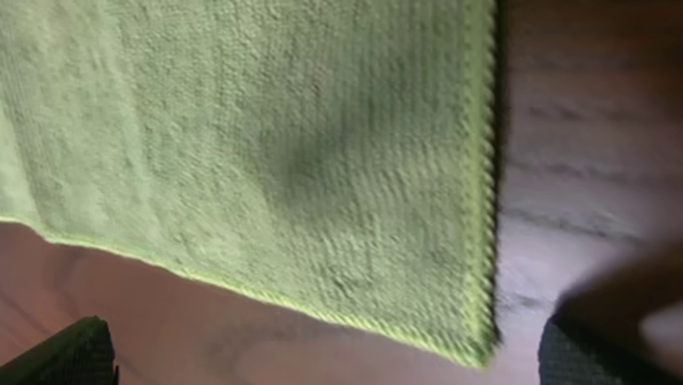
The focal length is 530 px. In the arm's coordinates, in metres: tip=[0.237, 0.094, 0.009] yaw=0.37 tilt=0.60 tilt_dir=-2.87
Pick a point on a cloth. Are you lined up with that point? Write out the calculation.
Cloth: at (176, 52)
Going straight down, the gripper lands at: (386, 290)
Offset right in the picture ≈ -0.060 m
Offset up in the picture ≈ 0.046 m
Picture right, in the arm's axes = (cos(yaw), sin(yaw)) = (cos(0.37), sin(0.37)) = (0.932, 0.362)
Picture up, in the arm's axes = (-sin(yaw), cos(yaw)) = (-0.362, 0.932)
Move = offset right × picture right + offset up × picture up = -0.060 × (0.932, 0.362) + 0.046 × (-0.362, 0.932) = (-0.073, 0.021) m
Goal = tip + move = (0.237, 0.094) + (-0.073, 0.021) = (0.164, 0.115) m
Distance to move = √((-0.073)² + 0.021²) = 0.076 m
Lined up (within 0.02 m)? 0.076 ≥ 0.02, so no
